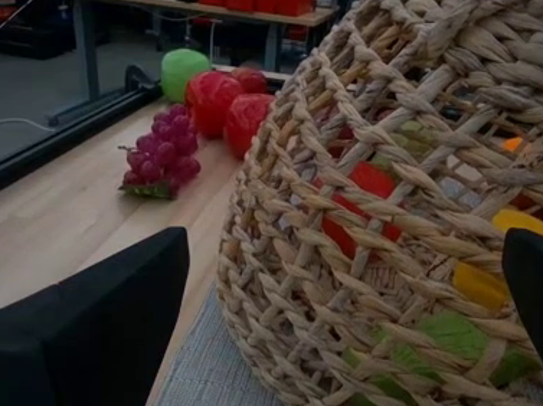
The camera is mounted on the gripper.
how much further forward from fingertips to the red round fruit near <248, 110>
Tell me briefly.
Around 42.8 cm to go.
Work out how far left or right the red round fruit near <248, 110> is from the claw. Tell me briefly.
Probably 8.4 cm to the left.
